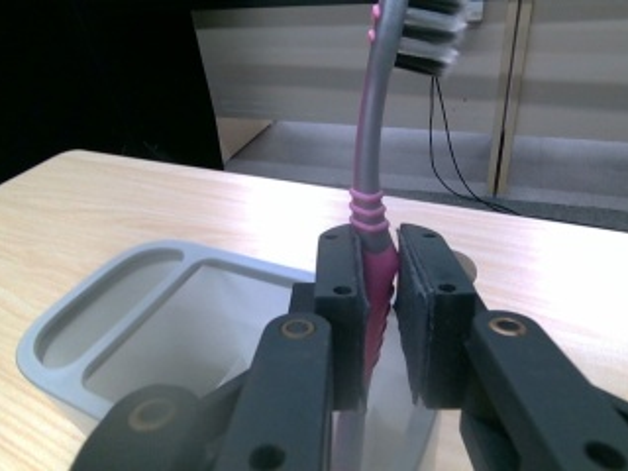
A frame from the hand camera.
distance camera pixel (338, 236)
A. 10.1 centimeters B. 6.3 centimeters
A
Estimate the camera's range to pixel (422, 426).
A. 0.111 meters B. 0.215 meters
A
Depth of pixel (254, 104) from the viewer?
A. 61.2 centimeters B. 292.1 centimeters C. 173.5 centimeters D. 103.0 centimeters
C
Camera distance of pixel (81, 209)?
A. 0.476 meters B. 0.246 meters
A
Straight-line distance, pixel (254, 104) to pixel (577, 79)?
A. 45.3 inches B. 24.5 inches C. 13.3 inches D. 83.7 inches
A
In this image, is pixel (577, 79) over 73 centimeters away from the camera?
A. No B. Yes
B
